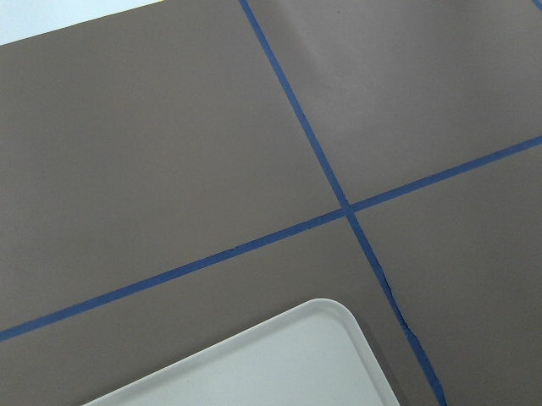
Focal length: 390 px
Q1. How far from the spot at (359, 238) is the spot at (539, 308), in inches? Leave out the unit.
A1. 7.4

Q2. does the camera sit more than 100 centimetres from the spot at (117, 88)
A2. no

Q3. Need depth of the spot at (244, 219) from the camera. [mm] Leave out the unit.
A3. 433

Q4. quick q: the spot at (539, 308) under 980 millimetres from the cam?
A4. yes

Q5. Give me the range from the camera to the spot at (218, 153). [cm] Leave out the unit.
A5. 46.8

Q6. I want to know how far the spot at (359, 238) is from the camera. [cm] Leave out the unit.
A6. 42.3

